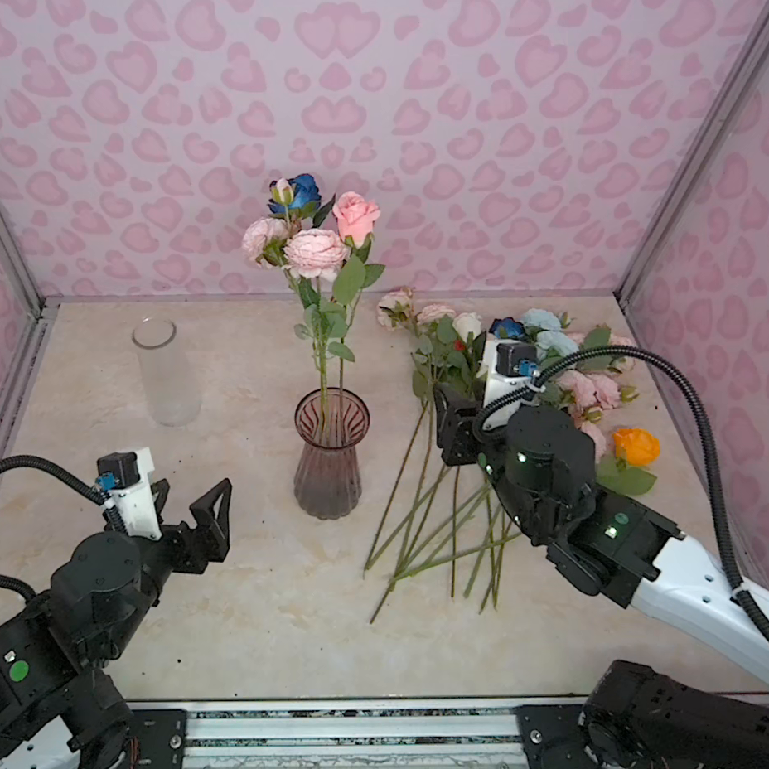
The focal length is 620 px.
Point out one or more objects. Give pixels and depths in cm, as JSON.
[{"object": "pink peony stem in vase", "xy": [307, 253], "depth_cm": 72.0}, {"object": "pink ribbed glass vase", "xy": [331, 421], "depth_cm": 84.8}, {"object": "tall clear ribbed glass vase", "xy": [157, 333], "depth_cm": 91.8}, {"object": "pink rose bud spray", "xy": [398, 308], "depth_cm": 116.7}, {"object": "aluminium frame post", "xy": [700, 154], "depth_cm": 100.2}]
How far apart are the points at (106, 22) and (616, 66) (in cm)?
75.1
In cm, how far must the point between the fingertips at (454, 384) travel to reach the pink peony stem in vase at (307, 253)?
23.3
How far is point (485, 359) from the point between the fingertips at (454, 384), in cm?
10.1
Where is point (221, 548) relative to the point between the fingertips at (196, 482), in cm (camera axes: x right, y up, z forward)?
3.8, -5.1, -7.9
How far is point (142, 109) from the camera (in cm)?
97.5
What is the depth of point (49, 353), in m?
1.17
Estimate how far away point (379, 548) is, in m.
0.91
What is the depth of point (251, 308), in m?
1.22
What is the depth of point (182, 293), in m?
1.27
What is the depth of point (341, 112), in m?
0.98
